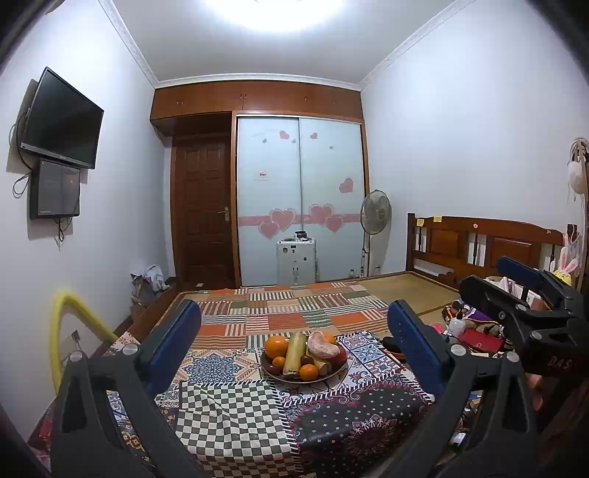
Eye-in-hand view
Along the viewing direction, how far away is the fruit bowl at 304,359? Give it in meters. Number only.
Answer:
0.419
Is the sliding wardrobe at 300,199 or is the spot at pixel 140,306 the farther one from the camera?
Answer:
sliding wardrobe at 300,199
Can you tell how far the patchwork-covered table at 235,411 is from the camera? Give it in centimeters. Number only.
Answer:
31.1
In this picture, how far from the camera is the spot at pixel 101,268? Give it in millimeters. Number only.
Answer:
1211
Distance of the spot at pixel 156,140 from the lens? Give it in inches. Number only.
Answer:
90.0
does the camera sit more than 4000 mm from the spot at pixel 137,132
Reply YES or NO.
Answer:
NO.
